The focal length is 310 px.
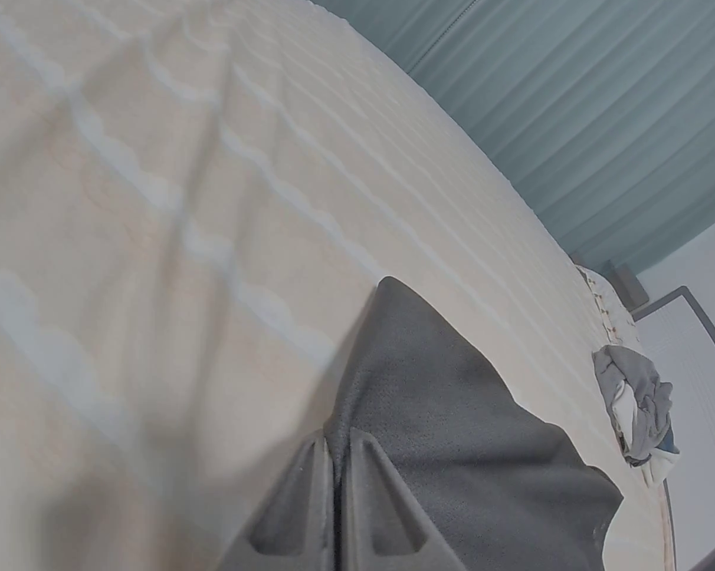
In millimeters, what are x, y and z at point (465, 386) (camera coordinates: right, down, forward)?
(63, 59, 169)

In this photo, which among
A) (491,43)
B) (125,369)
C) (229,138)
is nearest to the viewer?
(125,369)

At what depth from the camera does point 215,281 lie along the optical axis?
0.379 ft

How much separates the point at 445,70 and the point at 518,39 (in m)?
0.379

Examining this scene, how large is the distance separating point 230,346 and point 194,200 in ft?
0.233

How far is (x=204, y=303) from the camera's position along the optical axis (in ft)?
0.352

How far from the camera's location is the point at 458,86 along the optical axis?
127.0 cm

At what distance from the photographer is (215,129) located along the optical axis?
15.7 cm

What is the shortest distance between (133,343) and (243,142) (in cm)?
13.8

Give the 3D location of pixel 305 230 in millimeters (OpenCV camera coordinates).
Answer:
(-30, -32, 170)

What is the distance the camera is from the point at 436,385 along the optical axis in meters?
0.156

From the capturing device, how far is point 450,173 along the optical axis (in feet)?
1.562

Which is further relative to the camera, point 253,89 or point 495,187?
point 495,187

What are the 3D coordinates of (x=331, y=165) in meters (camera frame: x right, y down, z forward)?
(-0.020, -0.095, 0.230)

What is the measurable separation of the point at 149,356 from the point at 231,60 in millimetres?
251

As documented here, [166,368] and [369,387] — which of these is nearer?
[166,368]

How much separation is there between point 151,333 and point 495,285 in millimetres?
333

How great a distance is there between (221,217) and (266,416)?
0.091 meters

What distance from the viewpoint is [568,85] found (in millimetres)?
1098

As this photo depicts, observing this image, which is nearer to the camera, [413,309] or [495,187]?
[413,309]

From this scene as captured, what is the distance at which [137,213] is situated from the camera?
0.104 metres

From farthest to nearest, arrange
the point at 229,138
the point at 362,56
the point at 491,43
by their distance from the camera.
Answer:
the point at 491,43, the point at 362,56, the point at 229,138

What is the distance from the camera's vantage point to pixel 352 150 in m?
0.271
